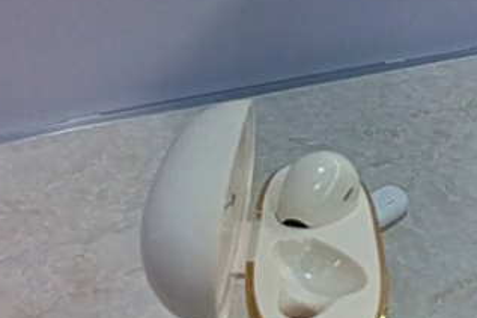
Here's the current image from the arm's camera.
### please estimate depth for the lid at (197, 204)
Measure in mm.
It's 77 millimeters away.

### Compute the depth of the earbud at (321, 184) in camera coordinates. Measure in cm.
9.1 centimeters or so.

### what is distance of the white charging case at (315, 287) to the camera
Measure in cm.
Its depth is about 7.7 centimeters.

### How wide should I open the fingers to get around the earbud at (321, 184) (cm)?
I'd estimate 1.4 centimeters.

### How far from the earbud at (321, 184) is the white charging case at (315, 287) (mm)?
I get 20 millimeters.

